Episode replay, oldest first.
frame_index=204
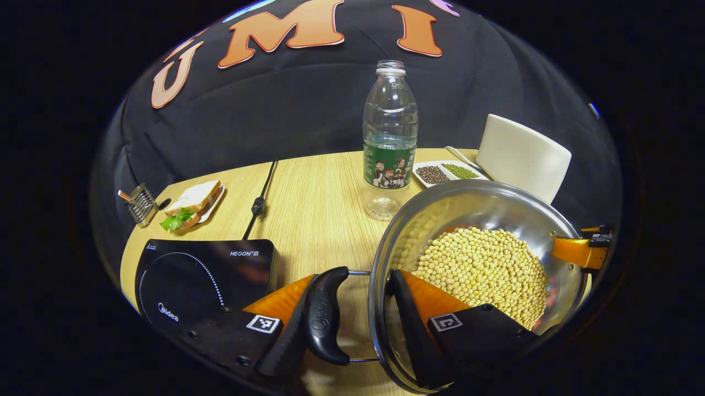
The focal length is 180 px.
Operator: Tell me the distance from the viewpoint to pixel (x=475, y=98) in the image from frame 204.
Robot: The camera is 31.7 cm from pixel (x=475, y=98) in the image from frame 204.
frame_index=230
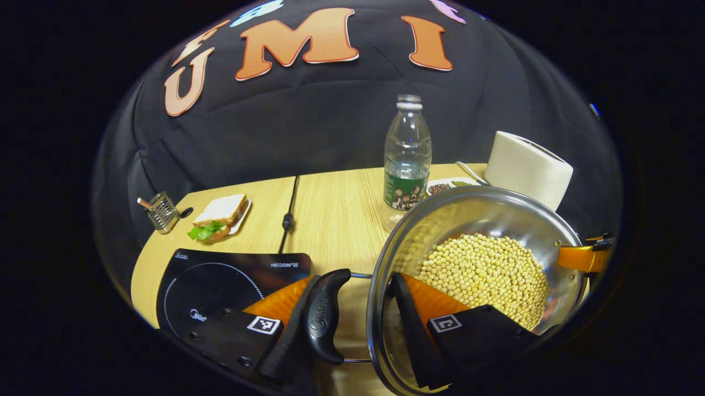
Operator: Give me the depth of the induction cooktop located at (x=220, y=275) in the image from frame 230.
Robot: 16.3 cm.
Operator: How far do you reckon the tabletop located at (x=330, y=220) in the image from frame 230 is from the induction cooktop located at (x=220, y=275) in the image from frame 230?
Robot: Just about 22.1 cm.
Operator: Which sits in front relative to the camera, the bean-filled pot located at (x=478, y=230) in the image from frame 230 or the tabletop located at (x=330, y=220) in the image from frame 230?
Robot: The bean-filled pot, it seems.
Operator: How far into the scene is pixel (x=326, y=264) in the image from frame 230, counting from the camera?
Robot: 24.1 cm or so.
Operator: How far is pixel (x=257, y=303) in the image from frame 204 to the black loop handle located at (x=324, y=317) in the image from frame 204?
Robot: I get 4.5 cm.
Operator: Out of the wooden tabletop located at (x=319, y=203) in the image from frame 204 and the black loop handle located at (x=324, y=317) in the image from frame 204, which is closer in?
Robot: the black loop handle
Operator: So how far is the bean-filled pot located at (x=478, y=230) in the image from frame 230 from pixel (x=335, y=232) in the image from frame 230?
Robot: Best guess: 22.5 cm.
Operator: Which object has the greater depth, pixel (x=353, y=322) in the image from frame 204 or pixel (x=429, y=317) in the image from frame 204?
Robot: My answer is pixel (x=353, y=322) in the image from frame 204.
